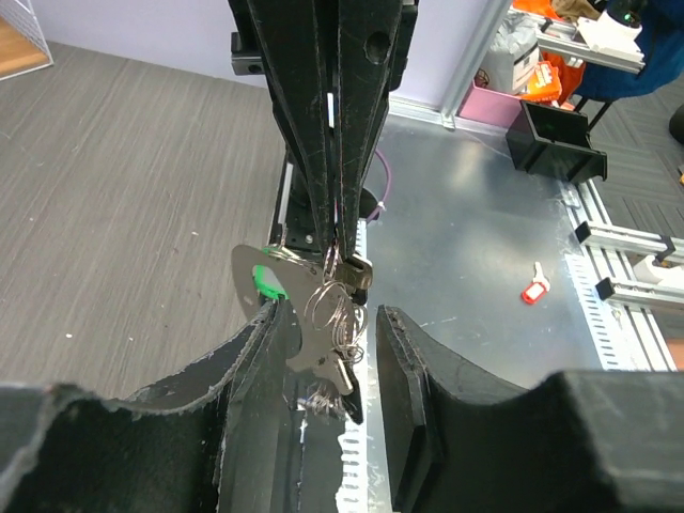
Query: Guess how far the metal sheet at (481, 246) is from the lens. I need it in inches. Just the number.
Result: 25.6
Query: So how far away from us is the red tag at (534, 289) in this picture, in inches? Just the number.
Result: 24.1
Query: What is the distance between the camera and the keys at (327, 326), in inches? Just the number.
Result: 6.9
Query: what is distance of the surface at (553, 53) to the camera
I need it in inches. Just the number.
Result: 44.1
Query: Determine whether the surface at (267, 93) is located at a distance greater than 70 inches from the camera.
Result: no
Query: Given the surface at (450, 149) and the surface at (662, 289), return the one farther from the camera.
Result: surface at (450, 149)
